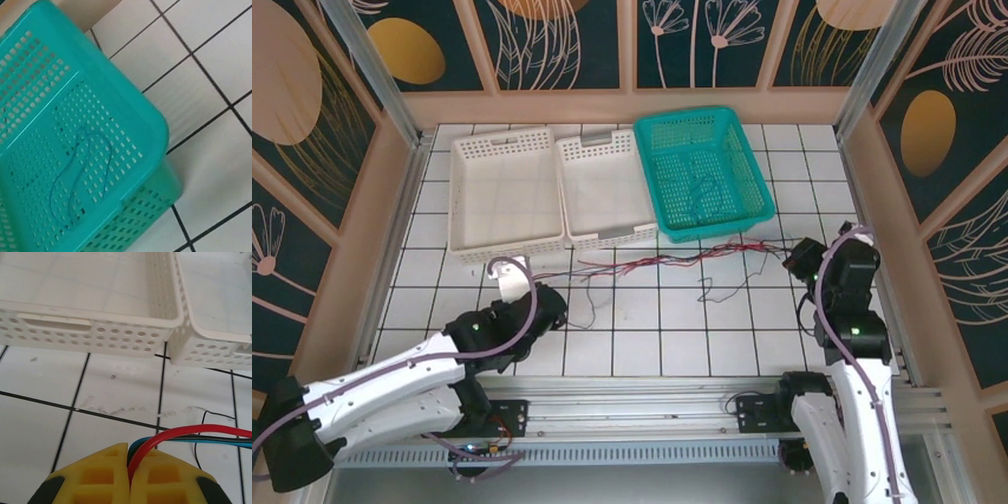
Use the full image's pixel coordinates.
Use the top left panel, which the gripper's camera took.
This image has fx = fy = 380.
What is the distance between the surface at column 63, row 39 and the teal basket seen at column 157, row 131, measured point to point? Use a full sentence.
In the real scene, the surface at column 63, row 39 and the teal basket seen at column 157, row 131 are separated by 29.8 centimetres, point to point.
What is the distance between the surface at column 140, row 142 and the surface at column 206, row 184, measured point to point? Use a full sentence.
In the real scene, the surface at column 140, row 142 and the surface at column 206, row 184 are separated by 9.7 centimetres, point to point.
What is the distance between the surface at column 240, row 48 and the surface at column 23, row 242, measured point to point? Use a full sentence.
In the real scene, the surface at column 240, row 48 and the surface at column 23, row 242 are separated by 33.5 centimetres, point to point.
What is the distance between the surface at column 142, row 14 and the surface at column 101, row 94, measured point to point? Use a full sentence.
In the real scene, the surface at column 142, row 14 and the surface at column 101, row 94 are separated by 13.3 centimetres, point to point.
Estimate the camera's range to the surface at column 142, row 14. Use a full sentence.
The surface at column 142, row 14 appears at a camera distance of 53.8 centimetres.
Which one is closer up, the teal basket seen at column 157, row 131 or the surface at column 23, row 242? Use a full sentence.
In the depth comparison of the teal basket seen at column 157, row 131 and the surface at column 23, row 242, the closer one is the teal basket seen at column 157, row 131.
